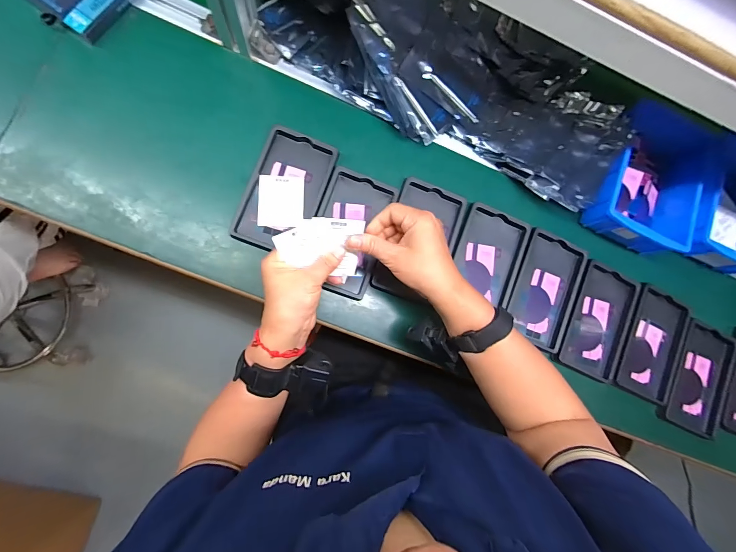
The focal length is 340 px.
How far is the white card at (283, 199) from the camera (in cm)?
45.1
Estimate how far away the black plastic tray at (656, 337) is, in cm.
51.2
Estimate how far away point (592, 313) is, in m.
0.493
